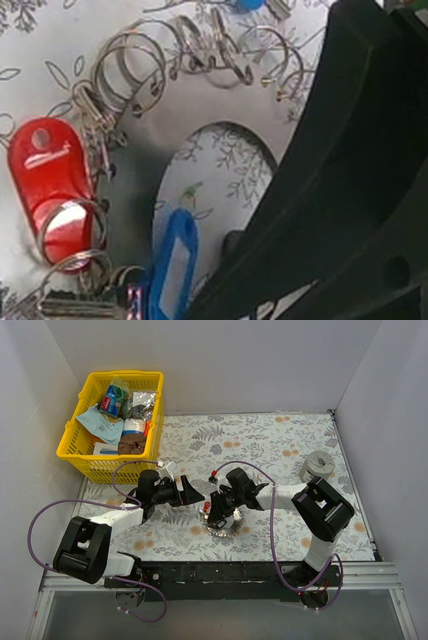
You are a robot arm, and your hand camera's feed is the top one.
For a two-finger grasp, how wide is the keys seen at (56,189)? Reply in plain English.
It measures about 2 cm.
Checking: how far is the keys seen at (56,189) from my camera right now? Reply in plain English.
It's about 22 cm away.
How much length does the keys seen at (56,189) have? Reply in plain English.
4 cm, roughly.
